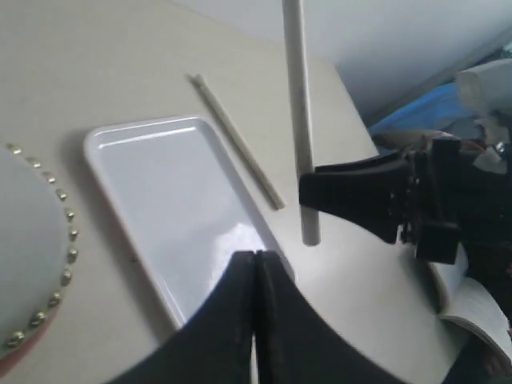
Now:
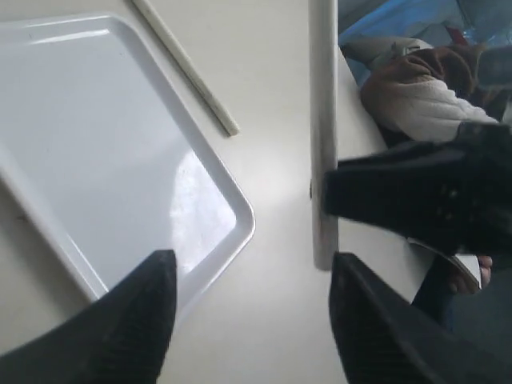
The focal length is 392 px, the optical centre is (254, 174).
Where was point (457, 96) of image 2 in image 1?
hidden
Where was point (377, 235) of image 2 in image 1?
[408, 309]
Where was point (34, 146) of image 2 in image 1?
[143, 208]
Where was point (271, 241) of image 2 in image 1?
[310, 300]
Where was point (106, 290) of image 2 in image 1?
[185, 320]
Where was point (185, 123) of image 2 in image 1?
[244, 197]
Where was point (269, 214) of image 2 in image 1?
[309, 277]
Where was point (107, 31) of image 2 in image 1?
[194, 128]
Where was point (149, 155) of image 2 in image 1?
[217, 220]
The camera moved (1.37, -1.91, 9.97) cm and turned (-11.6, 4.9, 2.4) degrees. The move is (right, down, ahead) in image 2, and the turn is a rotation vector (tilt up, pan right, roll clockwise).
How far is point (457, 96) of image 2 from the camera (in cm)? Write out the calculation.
In image 1: hidden, so can't triangulate
Depth ≈ 77.8 cm
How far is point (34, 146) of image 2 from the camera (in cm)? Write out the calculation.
In image 1: (143, 208)
Lens distortion: small
Without the rotation = (143, 208) rotated by (11.6, -4.9, -2.4) degrees = (105, 134)
Shift in x = 105 − 34 = 71 px
Pixels from centre = 105 − 254 = -149 px
Depth = (focal length × move right − pixels from centre × move ahead) ÷ shift = (392 × 1.37 − (-149) × 9.97) ÷ 71 = (537.04 − (-1485.53)) ÷ 71 = 2022.57 ÷ 71 = 28.5 cm
